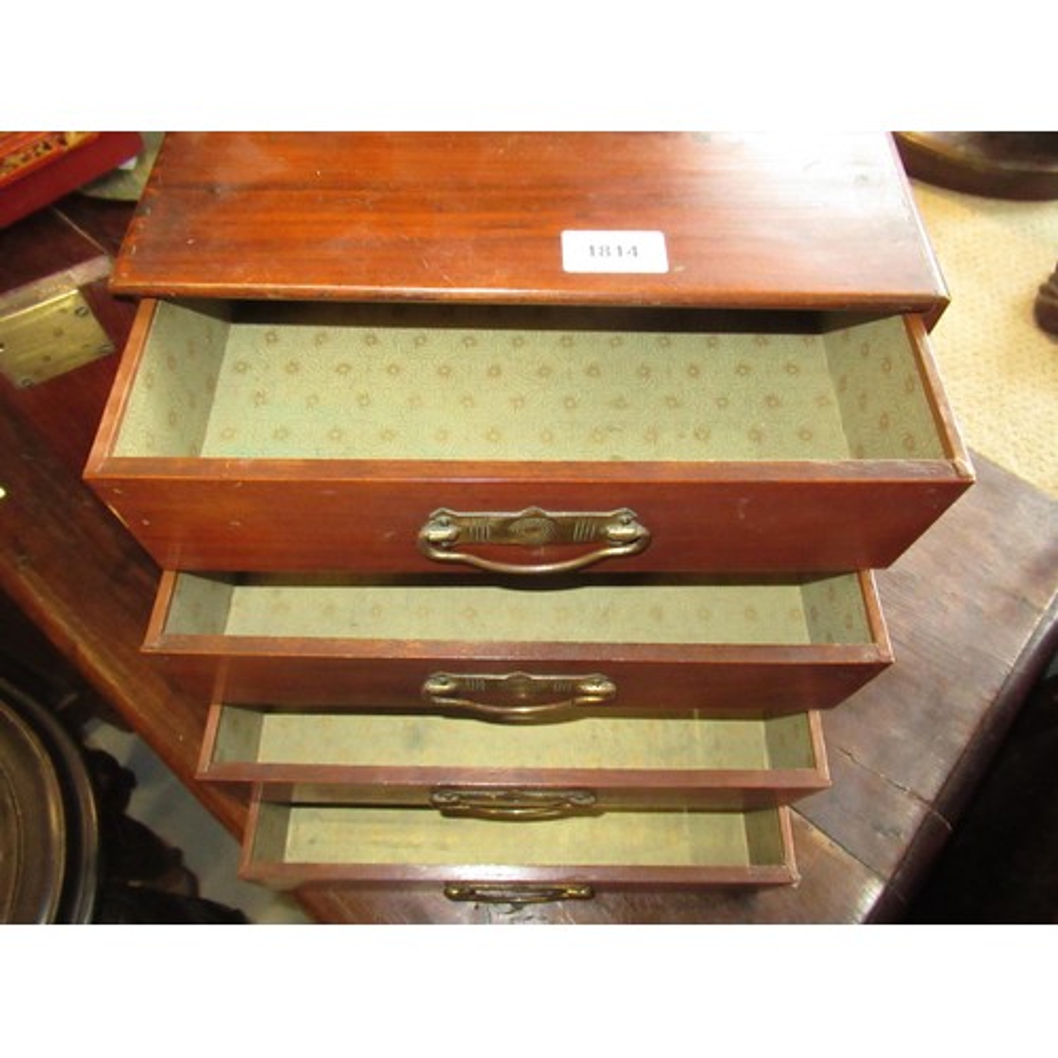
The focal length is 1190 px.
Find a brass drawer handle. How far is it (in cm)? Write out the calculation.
Position in the image: (532, 536)
Endpoints: (420, 538), (648, 536)
Span in pixels = √((648 - 420)² + (538 - 536)²) = 228 px
Physical span ≈ 7.6 cm
Distance from the camera = focal length · physical span / span in pixels = 1190 · 7.6 / 228 = 39.7 cm
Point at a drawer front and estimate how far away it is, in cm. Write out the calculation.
Position in the image: (525, 443)
Endpoints: (100, 436), (963, 455)
Span in pixels = √((963 - 100)² + (455 - 436)²) = 863 px
Physical span ≈ 30.9 cm
Distance from the camera = focal length · physical span / span in pixels = 1190 · 30.9 / 863 = 42.6 cm
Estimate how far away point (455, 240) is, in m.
0.39
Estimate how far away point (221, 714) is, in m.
0.47
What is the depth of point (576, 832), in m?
0.54
